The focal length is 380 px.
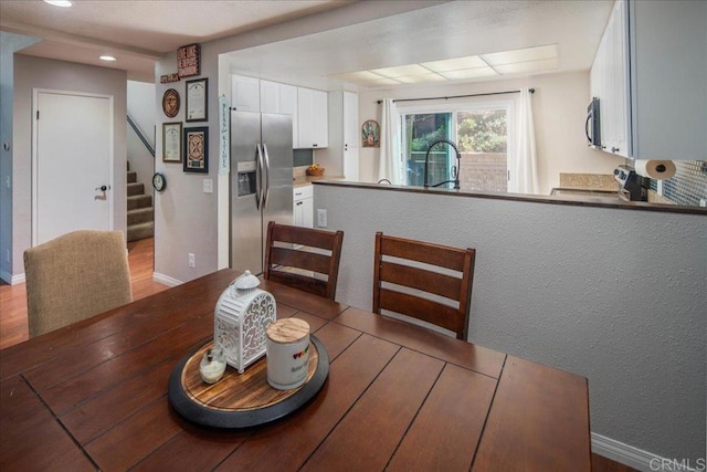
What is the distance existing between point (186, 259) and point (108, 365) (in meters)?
2.85

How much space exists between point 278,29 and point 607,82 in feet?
7.36

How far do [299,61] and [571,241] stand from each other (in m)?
2.78

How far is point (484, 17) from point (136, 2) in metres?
2.16

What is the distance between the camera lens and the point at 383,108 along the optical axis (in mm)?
5418

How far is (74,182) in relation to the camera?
4.30 metres

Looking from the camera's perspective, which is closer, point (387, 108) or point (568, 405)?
point (568, 405)

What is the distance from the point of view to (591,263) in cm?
170

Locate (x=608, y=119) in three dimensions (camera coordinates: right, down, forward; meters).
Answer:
(1.60, -0.73, 2.38)

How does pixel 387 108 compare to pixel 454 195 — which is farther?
pixel 387 108

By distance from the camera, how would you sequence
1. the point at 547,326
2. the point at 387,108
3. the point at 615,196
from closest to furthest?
the point at 547,326
the point at 615,196
the point at 387,108

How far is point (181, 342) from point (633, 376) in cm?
185

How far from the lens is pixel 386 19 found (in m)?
2.30

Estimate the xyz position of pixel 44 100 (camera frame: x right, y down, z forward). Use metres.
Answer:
(-3.23, -1.42, 3.96)

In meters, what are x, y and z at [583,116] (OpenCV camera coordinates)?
(2.58, -1.34, 4.24)

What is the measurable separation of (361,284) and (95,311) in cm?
142

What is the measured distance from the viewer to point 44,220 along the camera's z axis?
4.09m

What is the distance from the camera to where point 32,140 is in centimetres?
390

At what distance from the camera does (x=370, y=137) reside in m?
5.64

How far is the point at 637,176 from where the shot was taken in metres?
2.89

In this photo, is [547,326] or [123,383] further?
[547,326]

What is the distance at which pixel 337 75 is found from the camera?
4316mm

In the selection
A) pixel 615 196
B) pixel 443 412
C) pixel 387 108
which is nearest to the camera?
pixel 443 412
